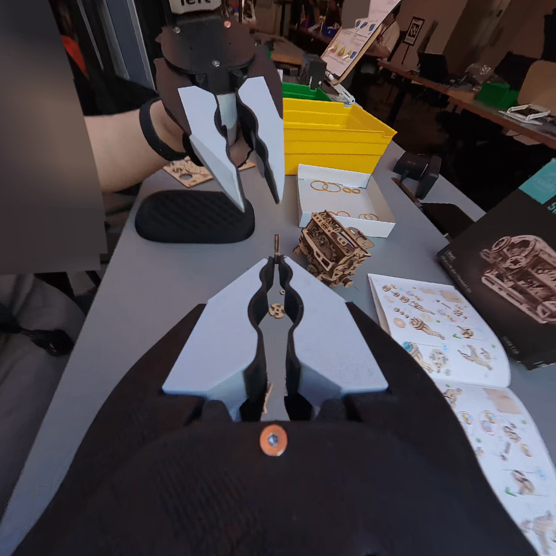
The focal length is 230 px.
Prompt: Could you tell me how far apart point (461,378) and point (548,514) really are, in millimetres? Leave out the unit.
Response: 114

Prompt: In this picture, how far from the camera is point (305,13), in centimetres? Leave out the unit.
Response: 444.4

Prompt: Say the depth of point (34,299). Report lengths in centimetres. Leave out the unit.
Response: 28.3

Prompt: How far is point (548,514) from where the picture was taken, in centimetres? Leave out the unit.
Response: 20.3

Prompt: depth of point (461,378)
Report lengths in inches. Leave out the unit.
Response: 10.6

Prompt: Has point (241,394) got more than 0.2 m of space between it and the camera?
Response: no

